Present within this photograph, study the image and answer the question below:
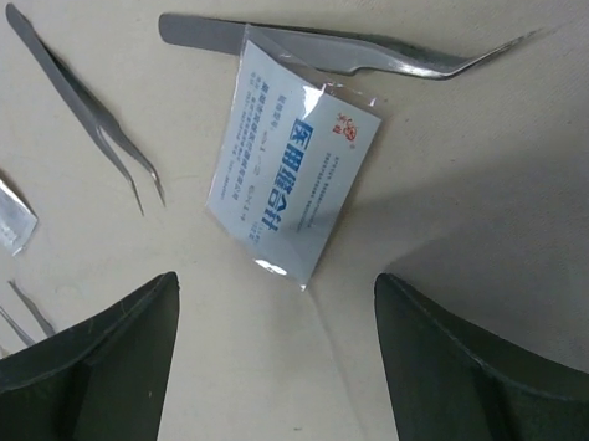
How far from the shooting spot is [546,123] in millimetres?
109

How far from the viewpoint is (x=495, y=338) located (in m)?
0.095

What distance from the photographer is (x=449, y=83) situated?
0.388 feet

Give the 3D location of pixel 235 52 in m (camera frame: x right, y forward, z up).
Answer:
(-0.018, 0.151, 0.052)

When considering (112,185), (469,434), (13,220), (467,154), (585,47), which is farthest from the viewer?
(13,220)

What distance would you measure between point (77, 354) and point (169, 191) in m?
0.118

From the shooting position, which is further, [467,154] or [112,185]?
[112,185]

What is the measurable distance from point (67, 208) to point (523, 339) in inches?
8.53

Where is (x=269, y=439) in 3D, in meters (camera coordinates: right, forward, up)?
(-0.011, 0.215, -0.097)

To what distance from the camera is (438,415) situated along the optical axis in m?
0.093

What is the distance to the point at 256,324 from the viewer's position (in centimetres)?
19.2

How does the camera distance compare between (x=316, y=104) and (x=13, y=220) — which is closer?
(x=316, y=104)

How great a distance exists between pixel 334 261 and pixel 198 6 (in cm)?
9.2

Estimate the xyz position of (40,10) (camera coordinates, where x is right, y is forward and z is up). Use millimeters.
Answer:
(-107, 203, 89)

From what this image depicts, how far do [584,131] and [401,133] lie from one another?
1.64 inches

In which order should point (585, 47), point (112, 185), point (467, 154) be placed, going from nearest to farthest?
point (585, 47)
point (467, 154)
point (112, 185)

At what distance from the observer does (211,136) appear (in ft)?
0.560

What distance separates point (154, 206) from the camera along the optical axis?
20.4 cm

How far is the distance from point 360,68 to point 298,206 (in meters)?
0.049

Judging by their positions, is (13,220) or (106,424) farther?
(13,220)

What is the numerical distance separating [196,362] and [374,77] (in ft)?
0.519

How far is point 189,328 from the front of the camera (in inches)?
8.71

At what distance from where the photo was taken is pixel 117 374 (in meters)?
0.094
